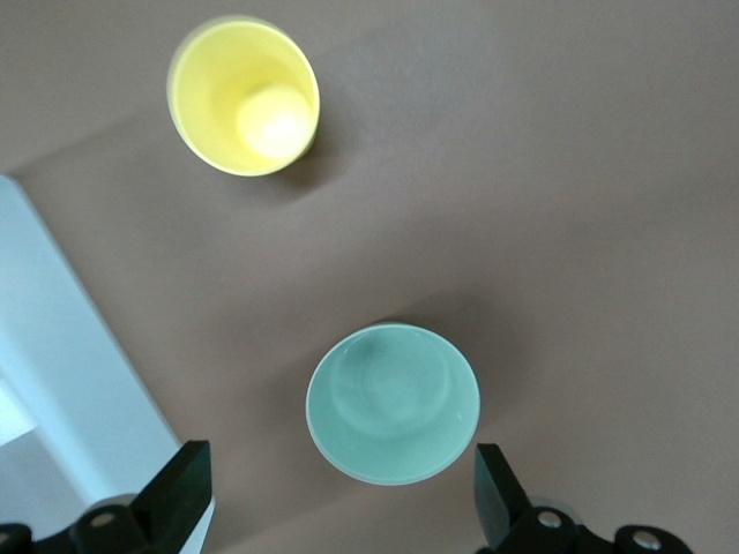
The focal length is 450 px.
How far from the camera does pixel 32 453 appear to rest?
1.163ft

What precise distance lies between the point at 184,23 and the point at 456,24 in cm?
18.3

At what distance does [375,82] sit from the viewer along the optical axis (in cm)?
30.7

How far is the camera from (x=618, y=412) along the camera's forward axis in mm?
361

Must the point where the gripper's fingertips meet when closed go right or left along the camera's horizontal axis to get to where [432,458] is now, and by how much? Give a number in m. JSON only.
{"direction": "right", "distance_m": 0.055}

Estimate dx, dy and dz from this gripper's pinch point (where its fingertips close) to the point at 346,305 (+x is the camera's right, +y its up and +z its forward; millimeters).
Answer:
(-9, 45, 175)

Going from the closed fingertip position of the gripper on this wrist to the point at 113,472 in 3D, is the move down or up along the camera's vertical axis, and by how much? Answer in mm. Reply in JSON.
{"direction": "down", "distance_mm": 56}

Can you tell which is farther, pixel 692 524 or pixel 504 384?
pixel 692 524

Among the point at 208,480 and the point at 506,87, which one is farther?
the point at 506,87

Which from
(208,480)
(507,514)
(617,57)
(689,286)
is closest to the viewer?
(507,514)

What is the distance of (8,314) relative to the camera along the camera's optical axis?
9.98 inches

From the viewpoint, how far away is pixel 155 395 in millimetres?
351

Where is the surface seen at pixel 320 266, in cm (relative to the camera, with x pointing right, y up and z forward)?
(-3.9, 1.2, 33.2)

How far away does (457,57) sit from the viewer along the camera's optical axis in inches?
11.98

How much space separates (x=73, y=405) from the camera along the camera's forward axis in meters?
0.268

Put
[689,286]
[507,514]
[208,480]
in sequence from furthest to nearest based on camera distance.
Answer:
[689,286] → [208,480] → [507,514]

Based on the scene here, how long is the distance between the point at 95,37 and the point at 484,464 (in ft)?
1.152

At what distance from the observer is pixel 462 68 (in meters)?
0.306

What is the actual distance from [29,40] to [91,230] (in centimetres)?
12.8

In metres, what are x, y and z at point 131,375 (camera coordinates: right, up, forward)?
(-0.187, -0.072, 0.343)

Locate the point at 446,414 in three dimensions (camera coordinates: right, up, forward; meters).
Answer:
(0.057, -0.104, 0.350)

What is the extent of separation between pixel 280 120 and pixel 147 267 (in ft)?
0.478

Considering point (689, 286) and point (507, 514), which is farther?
point (689, 286)

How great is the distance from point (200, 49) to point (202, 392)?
24.5 cm

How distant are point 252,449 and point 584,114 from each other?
14.10 inches

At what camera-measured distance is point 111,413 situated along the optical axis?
30.0 centimetres

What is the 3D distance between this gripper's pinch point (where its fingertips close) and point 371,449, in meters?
0.199
